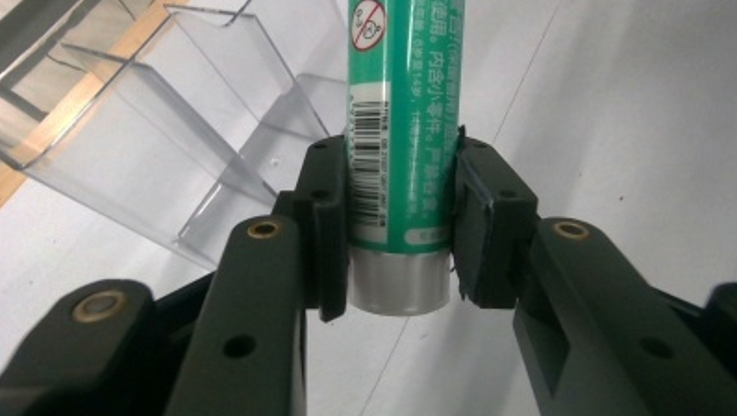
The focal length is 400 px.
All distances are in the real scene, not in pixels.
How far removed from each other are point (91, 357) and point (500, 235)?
0.211 ft

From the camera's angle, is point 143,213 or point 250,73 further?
point 250,73

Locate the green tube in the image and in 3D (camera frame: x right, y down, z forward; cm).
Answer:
(402,126), at (0.7, -1.7, 8.2)

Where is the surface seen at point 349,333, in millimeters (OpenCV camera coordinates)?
(-8, 51, 162)

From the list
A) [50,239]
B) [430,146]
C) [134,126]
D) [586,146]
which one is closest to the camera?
[430,146]

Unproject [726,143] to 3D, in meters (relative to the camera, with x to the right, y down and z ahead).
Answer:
(0.136, -0.025, 0.151)

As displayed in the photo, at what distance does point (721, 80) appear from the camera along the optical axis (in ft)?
0.537

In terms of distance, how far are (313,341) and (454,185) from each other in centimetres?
10.5

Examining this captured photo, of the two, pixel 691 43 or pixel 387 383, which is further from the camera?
pixel 691 43

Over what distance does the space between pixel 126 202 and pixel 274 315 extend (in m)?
0.101

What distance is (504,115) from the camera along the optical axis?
189 mm

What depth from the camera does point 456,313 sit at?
15.2 cm

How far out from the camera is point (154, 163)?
13.2 centimetres

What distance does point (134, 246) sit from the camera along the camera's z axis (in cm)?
22.4

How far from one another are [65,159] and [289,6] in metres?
0.095

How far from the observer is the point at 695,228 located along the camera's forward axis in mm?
140

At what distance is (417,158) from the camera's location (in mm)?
83

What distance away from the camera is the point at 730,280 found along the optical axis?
0.130 m
